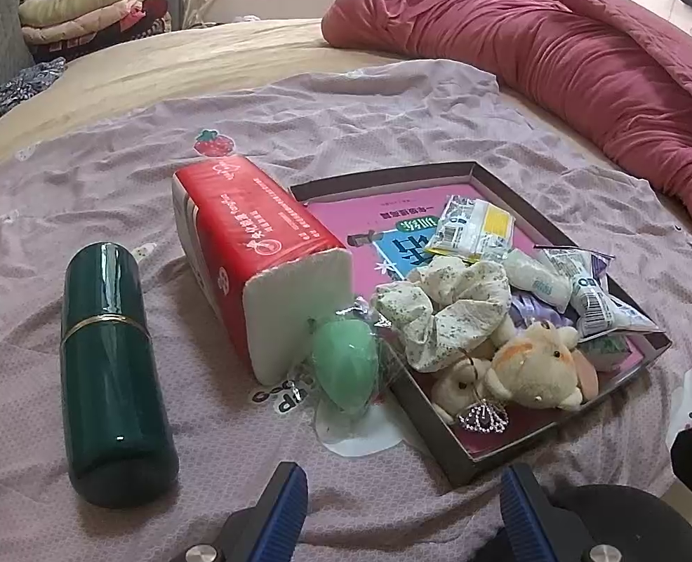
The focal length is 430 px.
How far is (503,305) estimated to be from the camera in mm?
248

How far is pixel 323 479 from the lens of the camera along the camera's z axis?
9.06 inches

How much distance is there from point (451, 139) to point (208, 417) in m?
0.492

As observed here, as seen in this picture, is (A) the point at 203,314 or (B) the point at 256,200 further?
(A) the point at 203,314

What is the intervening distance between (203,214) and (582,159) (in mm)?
600

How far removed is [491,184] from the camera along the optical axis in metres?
0.465

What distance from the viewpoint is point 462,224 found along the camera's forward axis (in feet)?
1.291

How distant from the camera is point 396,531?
0.686 ft

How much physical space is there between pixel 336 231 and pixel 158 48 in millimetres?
1304

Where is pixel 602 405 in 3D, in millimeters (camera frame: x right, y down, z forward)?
(194, 90, 275)

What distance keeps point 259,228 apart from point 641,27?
793 mm

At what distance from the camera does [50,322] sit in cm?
31.1

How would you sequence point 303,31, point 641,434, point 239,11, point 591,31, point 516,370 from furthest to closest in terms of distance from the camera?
point 239,11, point 303,31, point 591,31, point 641,434, point 516,370

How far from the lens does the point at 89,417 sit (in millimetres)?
194

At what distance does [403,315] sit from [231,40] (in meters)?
1.355

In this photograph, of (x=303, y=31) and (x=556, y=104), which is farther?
(x=303, y=31)

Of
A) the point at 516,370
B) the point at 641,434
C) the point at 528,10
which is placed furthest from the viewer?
the point at 528,10

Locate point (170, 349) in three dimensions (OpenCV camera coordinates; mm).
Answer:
(-132, 47, 302)

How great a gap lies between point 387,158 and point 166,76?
2.271ft

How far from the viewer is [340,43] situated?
1124 mm

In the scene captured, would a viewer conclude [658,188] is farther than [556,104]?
No

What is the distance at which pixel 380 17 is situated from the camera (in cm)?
100.8

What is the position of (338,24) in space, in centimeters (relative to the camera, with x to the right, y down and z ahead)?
(-4.7, -74.2, 108.6)
